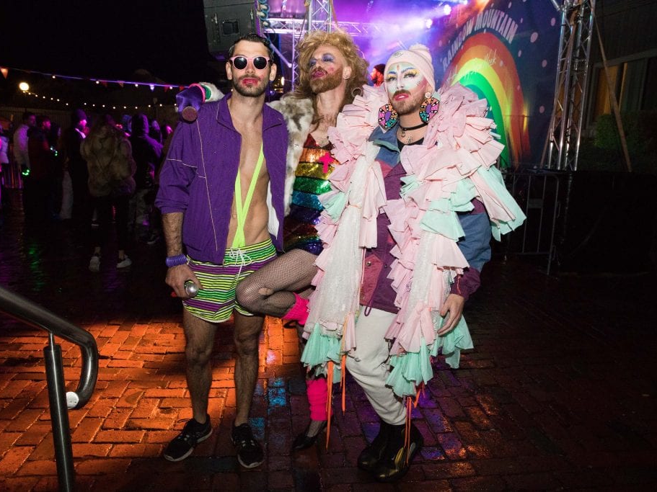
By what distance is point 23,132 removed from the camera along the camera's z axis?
10368 mm

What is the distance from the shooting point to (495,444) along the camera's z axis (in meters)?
3.10

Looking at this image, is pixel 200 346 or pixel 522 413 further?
pixel 522 413

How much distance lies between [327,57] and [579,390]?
120 inches

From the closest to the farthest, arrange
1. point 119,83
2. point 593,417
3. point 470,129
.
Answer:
point 470,129
point 593,417
point 119,83

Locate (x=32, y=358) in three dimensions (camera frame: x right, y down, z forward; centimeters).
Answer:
(-249, 95, 416)

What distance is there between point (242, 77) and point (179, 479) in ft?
7.27

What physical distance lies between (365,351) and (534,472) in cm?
125

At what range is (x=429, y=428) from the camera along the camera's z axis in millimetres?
3275

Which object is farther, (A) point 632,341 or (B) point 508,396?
(A) point 632,341

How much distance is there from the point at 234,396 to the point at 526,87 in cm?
900

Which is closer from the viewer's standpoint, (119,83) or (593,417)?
(593,417)

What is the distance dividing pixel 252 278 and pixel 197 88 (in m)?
1.11

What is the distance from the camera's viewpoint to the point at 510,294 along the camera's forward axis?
626 cm

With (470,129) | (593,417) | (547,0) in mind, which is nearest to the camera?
(470,129)

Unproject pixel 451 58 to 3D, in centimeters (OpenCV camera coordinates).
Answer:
(325, -494, 1303)

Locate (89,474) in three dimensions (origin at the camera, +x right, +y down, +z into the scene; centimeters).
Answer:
(-132, 126, 271)

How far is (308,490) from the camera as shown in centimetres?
266

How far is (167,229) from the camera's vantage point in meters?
2.67

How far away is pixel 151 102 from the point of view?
26.9 metres

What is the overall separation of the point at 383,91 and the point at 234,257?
4.11 ft

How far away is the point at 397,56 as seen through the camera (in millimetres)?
2503

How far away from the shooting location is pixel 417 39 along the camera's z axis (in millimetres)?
14287
